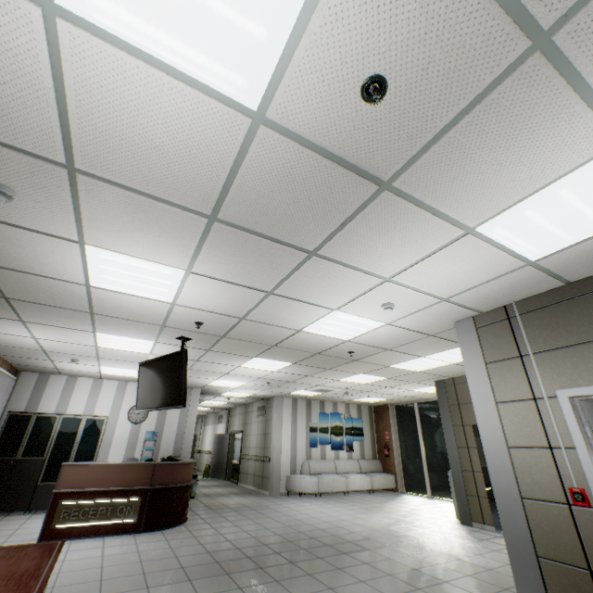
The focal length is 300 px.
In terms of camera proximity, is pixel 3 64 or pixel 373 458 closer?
pixel 3 64

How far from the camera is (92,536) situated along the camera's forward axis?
17.5 ft

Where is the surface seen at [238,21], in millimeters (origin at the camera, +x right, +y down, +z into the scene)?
(-262, -1242, 1341)

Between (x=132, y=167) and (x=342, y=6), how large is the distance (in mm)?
1586

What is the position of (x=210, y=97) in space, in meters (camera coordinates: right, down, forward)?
(-0.47, -1.10, 1.64)

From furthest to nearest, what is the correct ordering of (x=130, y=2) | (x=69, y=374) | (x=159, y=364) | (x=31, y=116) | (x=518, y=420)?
(x=69, y=374), (x=159, y=364), (x=518, y=420), (x=31, y=116), (x=130, y=2)

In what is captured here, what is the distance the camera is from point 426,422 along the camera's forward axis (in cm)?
1148

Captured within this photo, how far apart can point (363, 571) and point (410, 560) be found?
0.99 meters

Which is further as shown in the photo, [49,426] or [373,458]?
[373,458]

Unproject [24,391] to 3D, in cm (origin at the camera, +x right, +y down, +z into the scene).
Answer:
(-749, 262, 816)

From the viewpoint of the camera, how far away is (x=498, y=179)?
2.10m

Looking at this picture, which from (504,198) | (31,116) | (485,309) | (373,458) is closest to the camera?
(31,116)

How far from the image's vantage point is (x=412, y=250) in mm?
2873

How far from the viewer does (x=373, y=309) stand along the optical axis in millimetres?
4109

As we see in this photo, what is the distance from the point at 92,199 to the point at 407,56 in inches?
93.4

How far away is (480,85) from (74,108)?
2.25m

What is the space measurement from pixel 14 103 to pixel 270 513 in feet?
29.4

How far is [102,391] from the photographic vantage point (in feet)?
29.6

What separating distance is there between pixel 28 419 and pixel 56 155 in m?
8.71

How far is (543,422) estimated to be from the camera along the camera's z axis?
10.7ft

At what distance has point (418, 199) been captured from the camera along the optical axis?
2.30 metres

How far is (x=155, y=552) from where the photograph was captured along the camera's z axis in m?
4.75

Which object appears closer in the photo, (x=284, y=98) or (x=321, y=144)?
(x=284, y=98)
